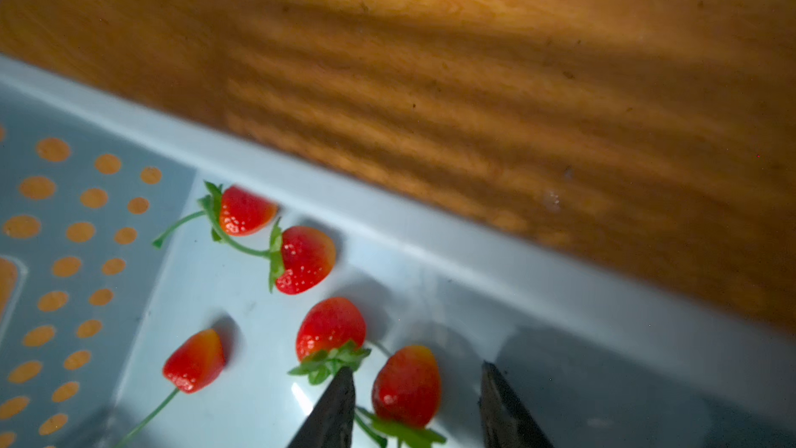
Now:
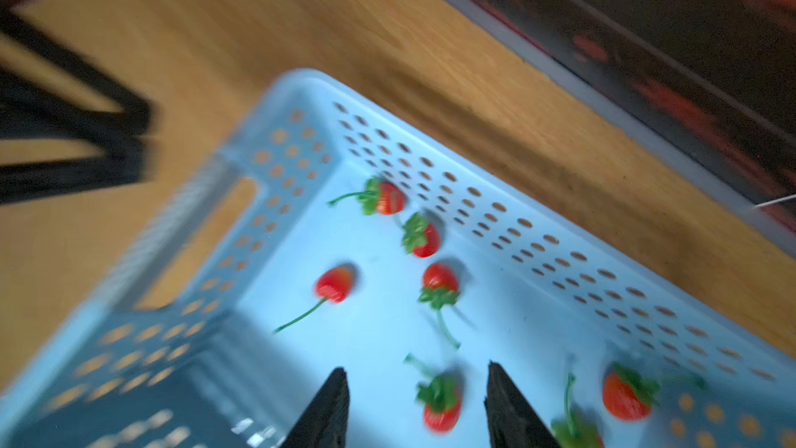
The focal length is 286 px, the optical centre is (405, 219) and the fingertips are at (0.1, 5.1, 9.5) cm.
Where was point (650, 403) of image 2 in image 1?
out of view
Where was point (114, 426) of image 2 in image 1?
out of view
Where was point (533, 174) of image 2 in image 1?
[488, 76]
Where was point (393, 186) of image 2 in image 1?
[242, 191]
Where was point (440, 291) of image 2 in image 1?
[320, 355]
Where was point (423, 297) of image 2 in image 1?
[299, 367]
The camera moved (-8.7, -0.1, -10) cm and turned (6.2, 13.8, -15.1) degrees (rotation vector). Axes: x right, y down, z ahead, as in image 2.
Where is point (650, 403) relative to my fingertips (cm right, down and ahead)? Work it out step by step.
Match in image 1: out of view, so can't triangulate
Depth ≈ 17.4 cm
Right of the camera ≈ 15.0 cm
Down from the camera ≈ 10.5 cm
Offset = (right, down, depth) - fingertips = (15.0, 10.5, 17.4) - (0.1, 5.1, 9.5) = (14.9, 5.4, 7.9) cm
Between the fingers? no
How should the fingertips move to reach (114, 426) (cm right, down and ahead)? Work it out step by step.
Match in image 1: out of view, so can't triangulate
Depth ≈ 14.4 cm
Right of the camera ≈ -14.7 cm
Down from the camera ≈ 9.8 cm
Offset = (right, down, depth) - fingertips = (-14.7, 9.8, 14.4) - (0.1, 5.1, 9.5) = (-14.8, 4.7, 4.9) cm
Between the fingers? no
